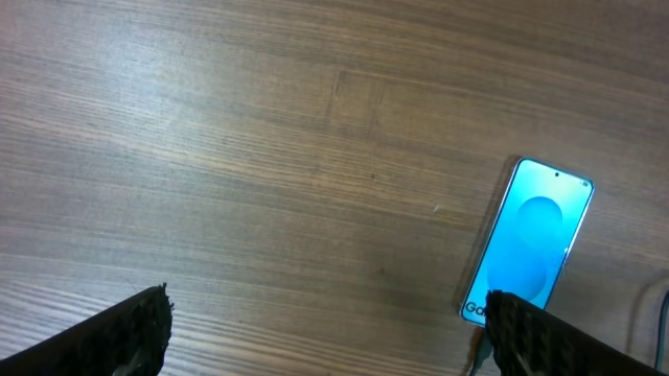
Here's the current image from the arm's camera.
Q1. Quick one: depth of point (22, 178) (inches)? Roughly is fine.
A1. 10

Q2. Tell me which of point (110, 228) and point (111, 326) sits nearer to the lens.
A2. point (111, 326)

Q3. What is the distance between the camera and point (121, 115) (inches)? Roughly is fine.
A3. 10

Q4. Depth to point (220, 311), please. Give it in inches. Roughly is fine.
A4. 11

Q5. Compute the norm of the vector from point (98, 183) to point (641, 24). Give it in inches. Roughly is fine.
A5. 18

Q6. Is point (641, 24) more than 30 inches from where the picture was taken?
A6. No.

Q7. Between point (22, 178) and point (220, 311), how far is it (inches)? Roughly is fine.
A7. 7

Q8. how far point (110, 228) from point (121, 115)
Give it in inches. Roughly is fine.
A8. 4

